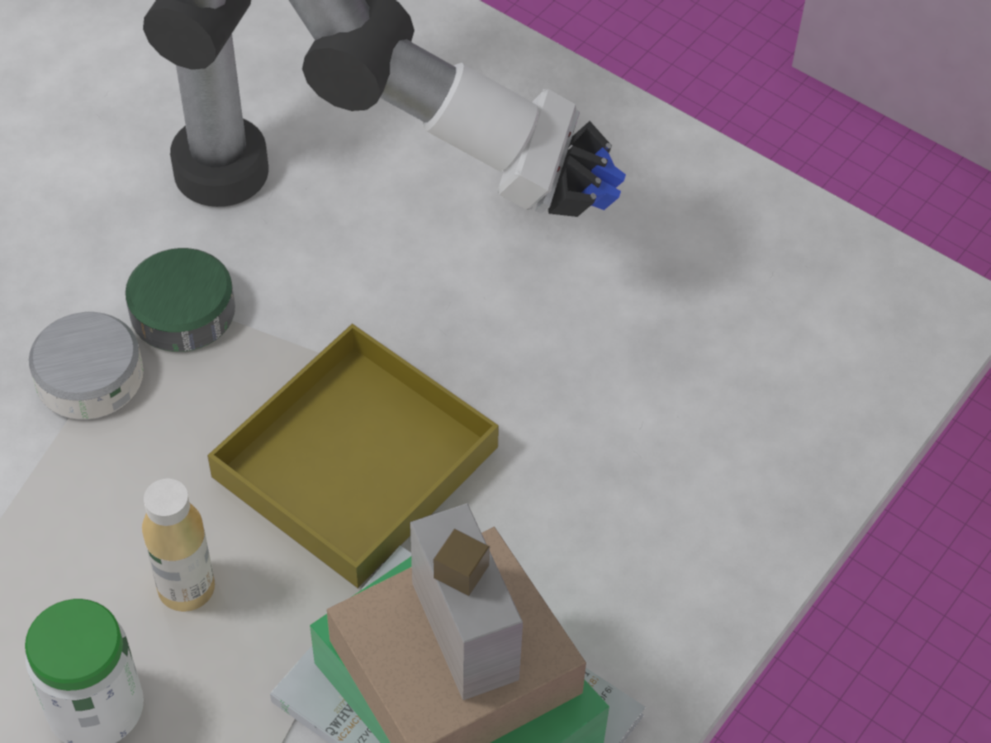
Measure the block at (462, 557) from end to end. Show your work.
Real size ≈ 3.3 cm
Opposite edges: (448, 586), (473, 538)
Apparent size = √((473 - 448)² + (586 - 538)²) = 54 px
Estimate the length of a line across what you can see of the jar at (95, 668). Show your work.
Real size ≈ 6.6 cm
Opposite edges: (34, 687), (132, 658)
Apparent size = √((132 - 34)² + (687 - 658)²) = 102 px
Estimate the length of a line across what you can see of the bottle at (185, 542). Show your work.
Real size ≈ 4.1 cm
Opposite edges: (147, 551), (206, 538)
Apparent size = √((206 - 147)² + (551 - 538)²) = 60 px
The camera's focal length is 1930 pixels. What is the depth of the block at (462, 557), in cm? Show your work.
Distance = focal length × real size / apparent size = 1930 × 3.3 / 54 = 117.9 cm
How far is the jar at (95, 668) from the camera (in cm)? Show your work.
Distance = focal length × real size / apparent size = 1930 × 6.6 / 102 = 124.9 cm
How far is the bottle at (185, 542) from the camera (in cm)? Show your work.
Distance = focal length × real size / apparent size = 1930 × 4.1 / 60 = 131.9 cm
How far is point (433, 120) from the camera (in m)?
1.427
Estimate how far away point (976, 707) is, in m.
2.383
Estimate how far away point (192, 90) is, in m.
1.539
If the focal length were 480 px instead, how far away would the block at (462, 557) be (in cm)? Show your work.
Distance = focal length × real size / apparent size = 480 × 3.3 / 54 = 29.3 cm
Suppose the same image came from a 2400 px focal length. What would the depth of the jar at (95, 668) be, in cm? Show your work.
Distance = focal length × real size / apparent size = 2400 × 6.6 / 102 = 155.3 cm
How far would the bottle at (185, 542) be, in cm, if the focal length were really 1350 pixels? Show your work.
Distance = focal length × real size / apparent size = 1350 × 4.1 / 60 = 92.2 cm
